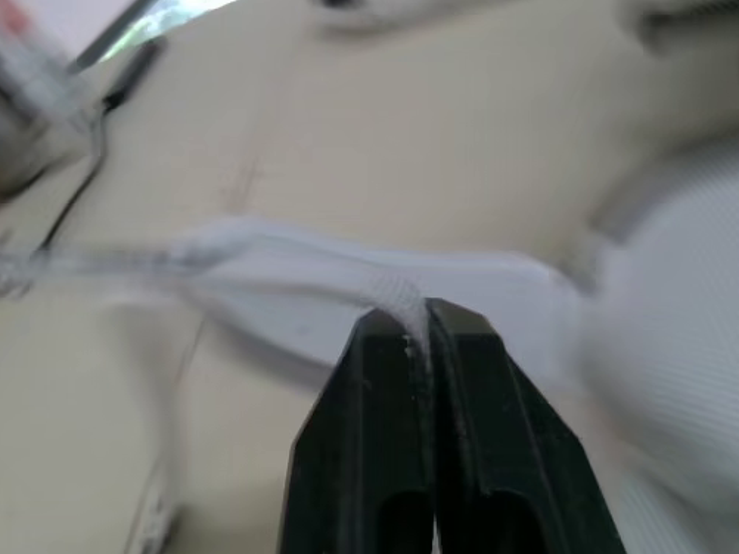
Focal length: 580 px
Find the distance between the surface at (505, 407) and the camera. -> approximately 67 mm
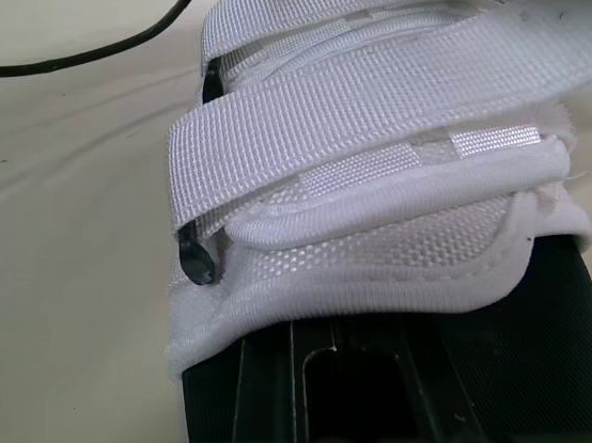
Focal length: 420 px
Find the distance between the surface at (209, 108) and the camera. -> approximately 84 mm
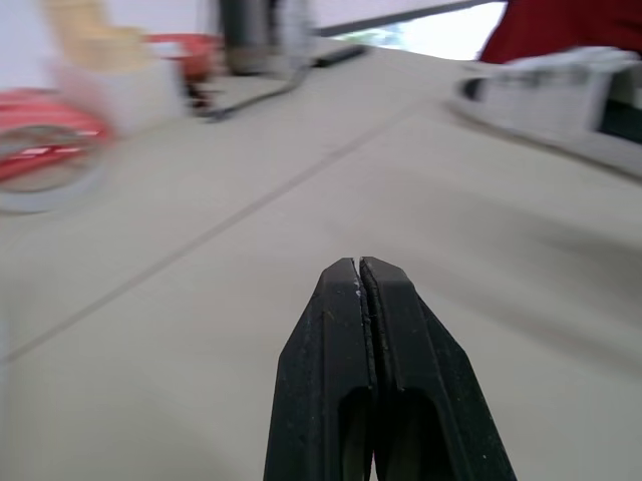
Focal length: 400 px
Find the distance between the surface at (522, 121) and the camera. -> approximately 362 mm
